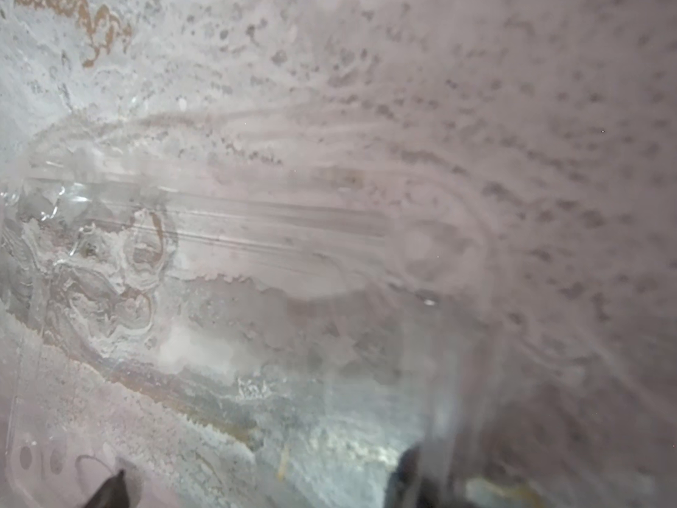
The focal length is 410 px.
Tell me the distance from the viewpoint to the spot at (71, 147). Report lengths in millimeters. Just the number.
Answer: 134
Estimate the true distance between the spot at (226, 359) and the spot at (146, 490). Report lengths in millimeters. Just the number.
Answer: 81
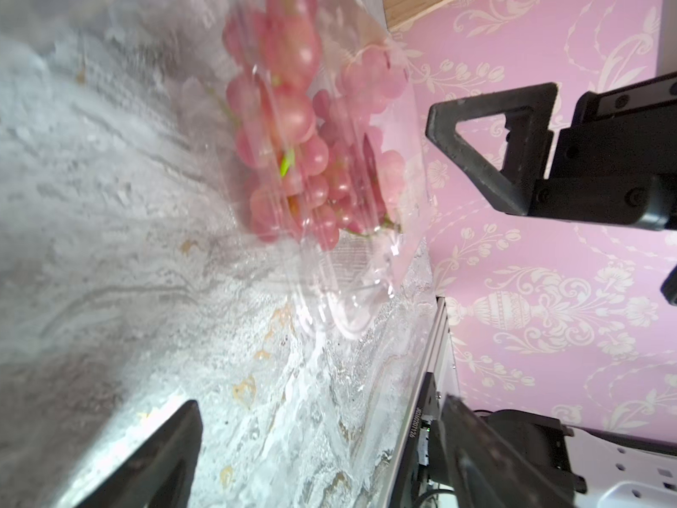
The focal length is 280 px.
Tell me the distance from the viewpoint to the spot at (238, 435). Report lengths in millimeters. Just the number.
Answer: 139
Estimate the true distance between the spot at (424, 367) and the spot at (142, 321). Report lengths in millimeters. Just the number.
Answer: 418
